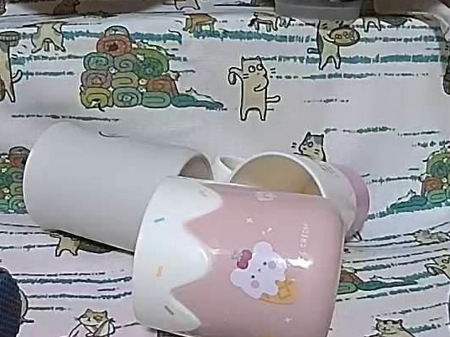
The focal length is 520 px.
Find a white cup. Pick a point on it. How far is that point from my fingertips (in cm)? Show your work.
Where the fingertips would meet: at (241, 263), depth ≈ 12.9 cm
White cup: at (90, 185), depth ≈ 32.1 cm
Forward = object depth - fingertip depth = 32.1 - 12.9 = 19.2 cm
Right of the fingertips ≈ -9.5 cm
Down from the fingertips ≈ 0.5 cm
Total distance = sqrt(forward^2 + right^2 + down^2) = sqrt(19.2^2 + (-9.5)^2 + 0.5^2) = 21.4 cm
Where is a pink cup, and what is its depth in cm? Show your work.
Position in the image: (234, 265)
Edge pixels: (135, 251), (338, 281)
Apparent span = sqrt((338 - 135)^2 + (281 - 251)^2) = 205 px
True span ≈ 9.3 cm
Depth = focal length * true span / apparent span = 520 * 9.3 / 205 = 23.6 cm
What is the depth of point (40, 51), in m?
0.369
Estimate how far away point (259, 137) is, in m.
0.421
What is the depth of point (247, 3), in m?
0.466
